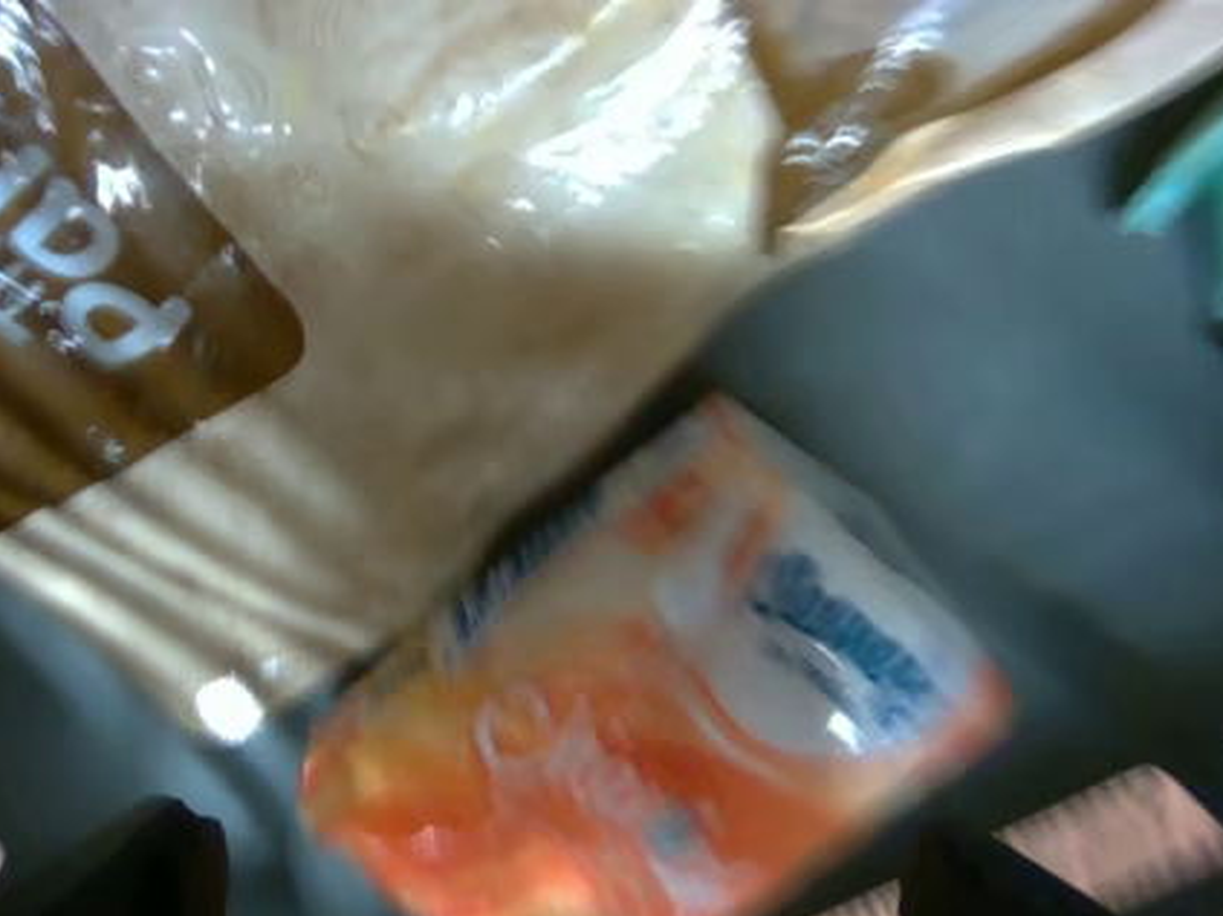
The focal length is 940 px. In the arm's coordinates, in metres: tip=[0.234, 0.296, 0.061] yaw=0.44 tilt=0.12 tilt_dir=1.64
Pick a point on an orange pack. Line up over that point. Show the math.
Orange pack: pixel (695, 689)
Going straight down, the gripper lands at: (538, 770)
Gap right in the picture ≈ 0.017 m
Gap up in the picture ≈ 0.011 m
Picture right, in the arm's axes = (cos(yaw), sin(yaw)) = (cos(0.44), sin(0.44)) = (0.905, 0.426)
Picture up, in the arm's axes = (-sin(yaw), cos(yaw)) = (-0.426, 0.905)
Move = gap right × picture right + gap up × picture up = 0.017 × (0.905, 0.426) + 0.011 × (-0.426, 0.905) = (0.011, 0.017) m
New position = tip + move = (0.234, 0.296) + (0.011, 0.017) = (0.245, 0.313) m
Distance to move = √(0.011² + 0.017²) = 0.02025 m
Already lined up (within 0.02 m)? 0.02025 ≥ 0.02, so no
